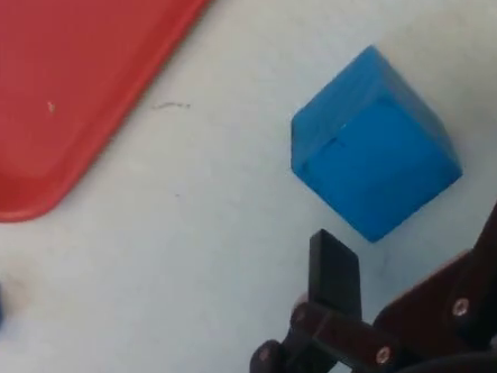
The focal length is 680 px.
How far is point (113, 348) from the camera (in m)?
0.376
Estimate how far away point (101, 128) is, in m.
0.288
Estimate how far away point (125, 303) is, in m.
0.358
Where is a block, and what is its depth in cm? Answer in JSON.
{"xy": [373, 152], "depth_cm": 25.8}
